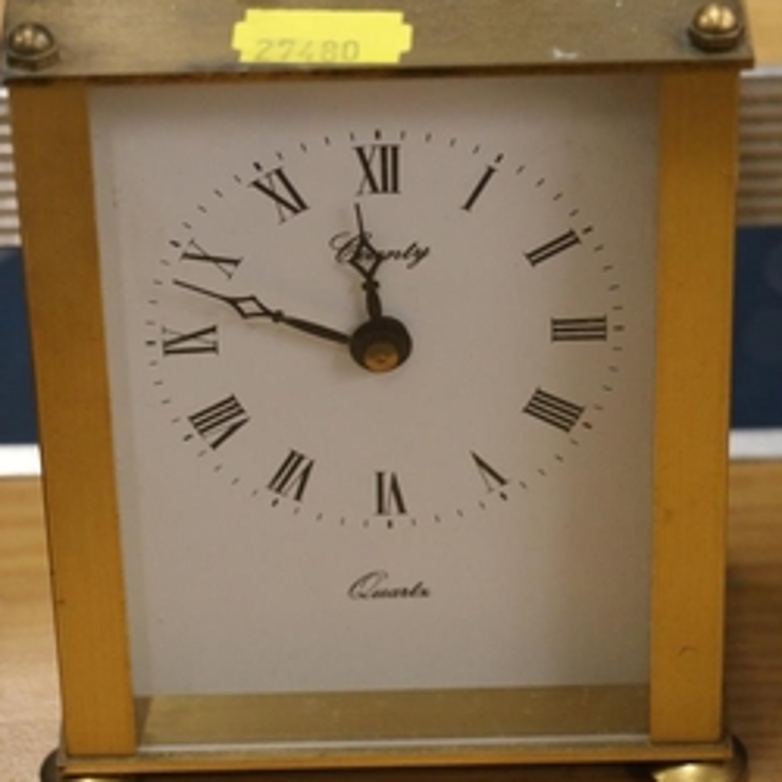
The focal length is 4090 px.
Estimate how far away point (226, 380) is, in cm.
66.9
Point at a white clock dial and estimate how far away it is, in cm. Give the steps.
Position in the image: (383, 376)
Edges: (370, 82), (395, 683)
Size in the image = √((395 − 370)² + (683 − 82)²) = 602 px
Real size ≈ 9.8 cm
Depth = focal length × real size ÷ size in the image = 4090 × 9.8 ÷ 602 = 66.6 cm
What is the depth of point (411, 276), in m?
0.660
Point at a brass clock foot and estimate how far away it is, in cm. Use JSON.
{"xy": [705, 777], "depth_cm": 69.0}
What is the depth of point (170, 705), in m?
0.694
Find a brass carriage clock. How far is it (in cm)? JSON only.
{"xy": [380, 314], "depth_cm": 66.1}
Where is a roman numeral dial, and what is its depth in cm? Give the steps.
Position in the image: (389, 323)
Edges: (151, 355), (652, 286)
Size in the image = √((652 − 151)² + (355 − 286)²) = 506 px
Real size ≈ 8.2 cm
Depth = focal length × real size ÷ size in the image = 4090 × 8.2 ÷ 506 = 66.3 cm
